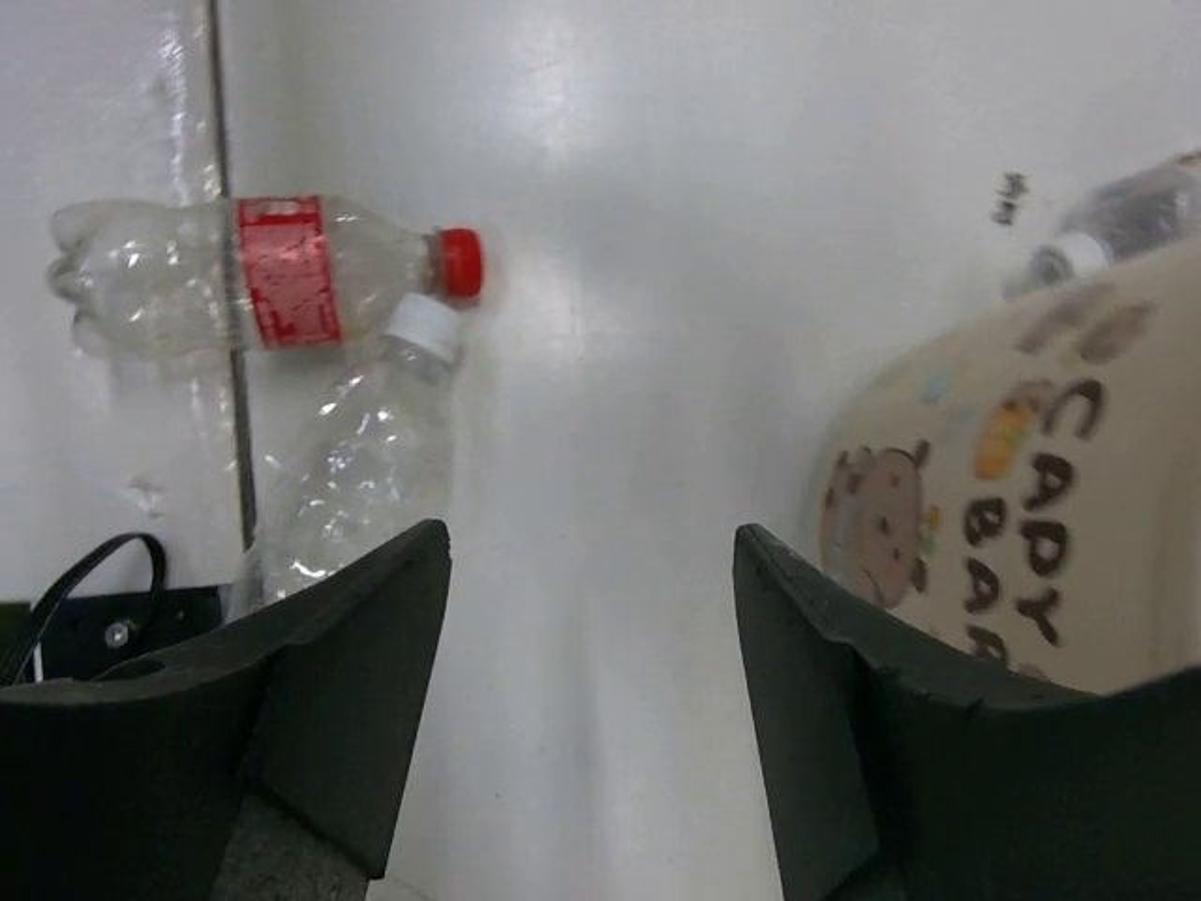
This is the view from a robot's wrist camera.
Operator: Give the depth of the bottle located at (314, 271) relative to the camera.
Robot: 28.2 cm.
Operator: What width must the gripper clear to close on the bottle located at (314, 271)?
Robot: 5.8 cm.
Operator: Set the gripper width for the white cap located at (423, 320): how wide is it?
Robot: 2.0 cm.
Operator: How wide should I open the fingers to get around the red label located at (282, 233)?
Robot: 3.1 cm.
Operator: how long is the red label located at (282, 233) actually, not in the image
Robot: 5.8 cm.
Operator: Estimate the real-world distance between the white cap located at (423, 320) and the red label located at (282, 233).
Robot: 6.1 cm.
